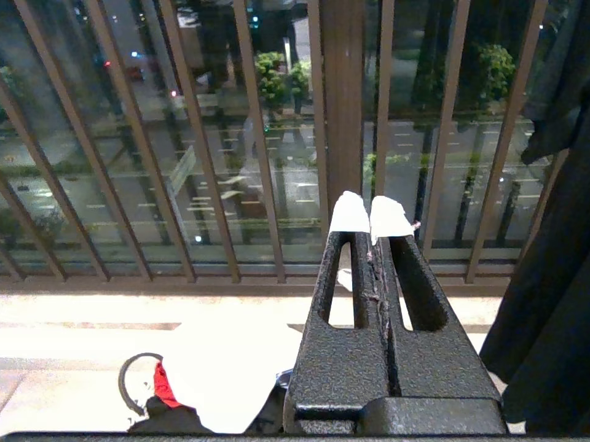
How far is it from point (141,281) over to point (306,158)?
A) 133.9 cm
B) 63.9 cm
B) 63.9 cm
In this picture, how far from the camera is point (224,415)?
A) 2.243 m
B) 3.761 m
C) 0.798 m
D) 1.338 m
C) 0.798 m
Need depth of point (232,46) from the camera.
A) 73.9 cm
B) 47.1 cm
A) 73.9 cm
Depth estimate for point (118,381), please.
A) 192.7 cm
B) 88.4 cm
B) 88.4 cm
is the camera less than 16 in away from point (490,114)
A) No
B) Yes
A) No
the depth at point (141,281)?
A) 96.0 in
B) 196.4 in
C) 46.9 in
C) 46.9 in
